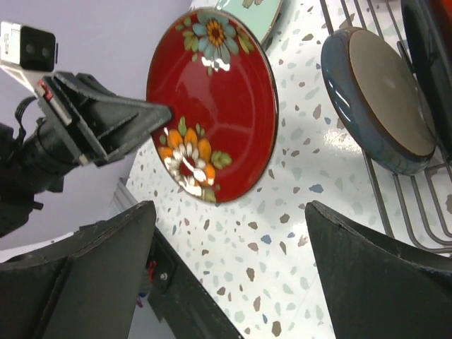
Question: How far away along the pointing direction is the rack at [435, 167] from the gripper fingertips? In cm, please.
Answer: About 8.5 centimetres, forward only.

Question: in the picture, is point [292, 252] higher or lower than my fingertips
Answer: Point [292, 252] is lower in the picture.

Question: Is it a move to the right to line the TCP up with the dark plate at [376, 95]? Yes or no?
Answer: Yes.

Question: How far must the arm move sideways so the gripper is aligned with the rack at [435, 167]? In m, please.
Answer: It's 0.190 metres right.

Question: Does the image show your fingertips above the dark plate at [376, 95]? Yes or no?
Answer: No.

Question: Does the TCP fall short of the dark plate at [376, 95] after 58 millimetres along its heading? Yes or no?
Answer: Yes.

